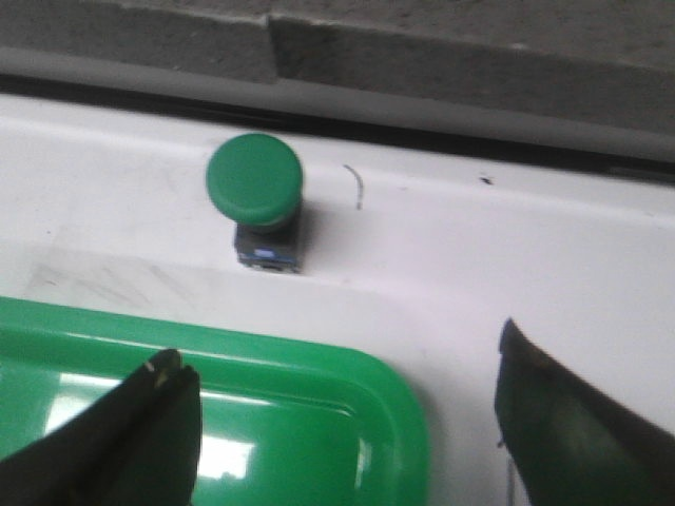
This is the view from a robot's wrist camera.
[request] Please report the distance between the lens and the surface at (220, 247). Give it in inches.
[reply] About 10.4 in
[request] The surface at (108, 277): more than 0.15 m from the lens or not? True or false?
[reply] True
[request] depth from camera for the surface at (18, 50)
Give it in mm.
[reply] About 259 mm
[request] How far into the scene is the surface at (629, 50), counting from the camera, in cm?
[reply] About 20.9 cm
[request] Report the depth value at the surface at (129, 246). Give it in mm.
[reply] About 263 mm
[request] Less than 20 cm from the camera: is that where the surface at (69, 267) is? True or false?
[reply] False
